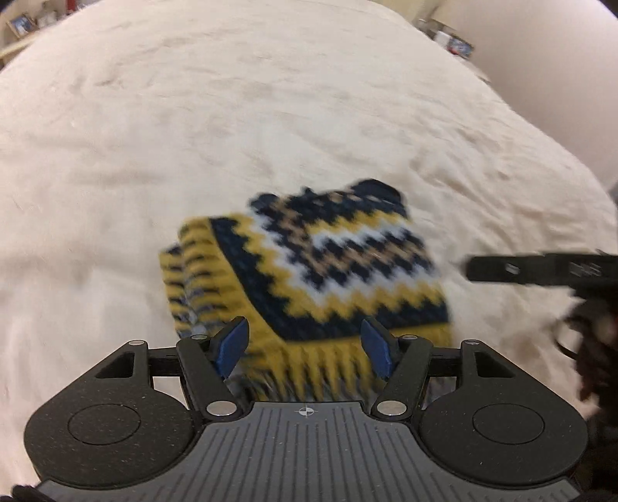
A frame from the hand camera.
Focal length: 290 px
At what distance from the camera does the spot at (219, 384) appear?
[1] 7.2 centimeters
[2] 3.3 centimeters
[1] 7.2 centimeters
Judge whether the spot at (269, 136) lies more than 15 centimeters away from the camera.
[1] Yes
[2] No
[1] Yes
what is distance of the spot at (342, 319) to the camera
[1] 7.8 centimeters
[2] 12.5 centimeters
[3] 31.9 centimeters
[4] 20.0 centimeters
[4] 20.0 centimeters
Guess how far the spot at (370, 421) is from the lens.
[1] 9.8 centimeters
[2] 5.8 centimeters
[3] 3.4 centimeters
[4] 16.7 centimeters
[2] 5.8 centimeters
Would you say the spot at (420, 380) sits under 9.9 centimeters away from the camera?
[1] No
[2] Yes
[2] Yes
